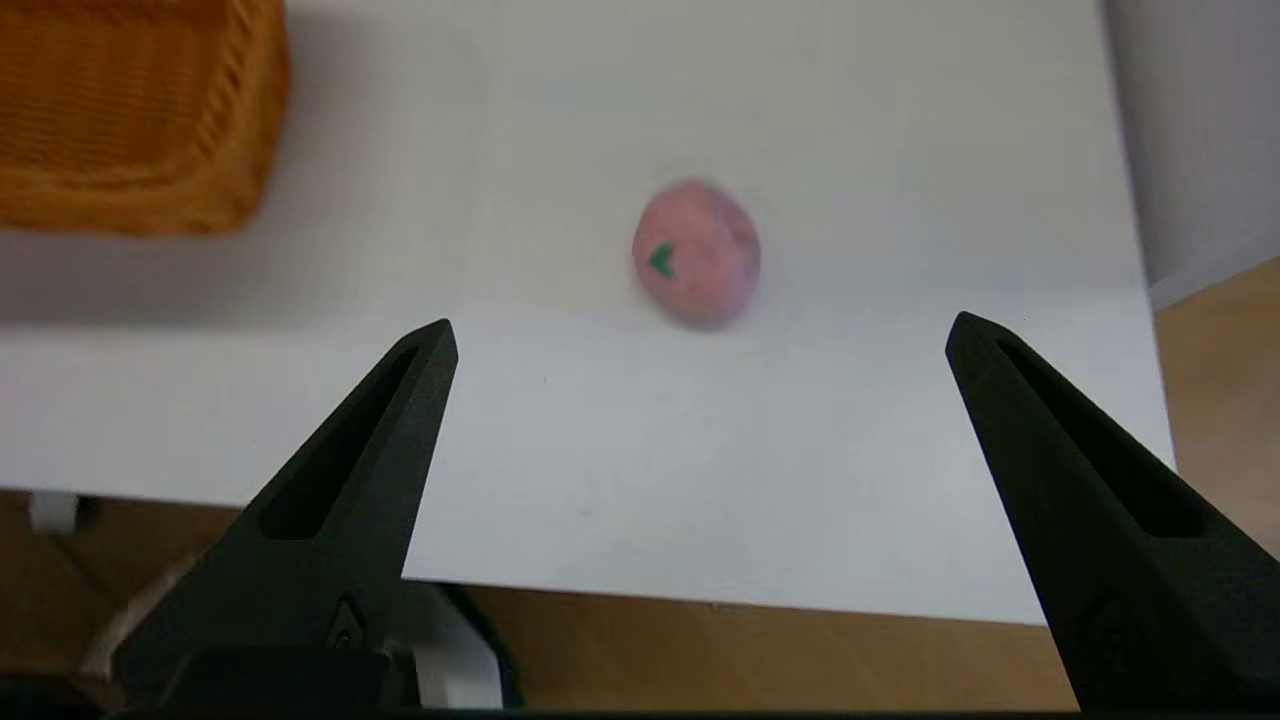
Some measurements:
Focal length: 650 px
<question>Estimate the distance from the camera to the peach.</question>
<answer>333 millimeters</answer>
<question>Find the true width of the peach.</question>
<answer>79 millimeters</answer>
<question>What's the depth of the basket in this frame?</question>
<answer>386 millimeters</answer>
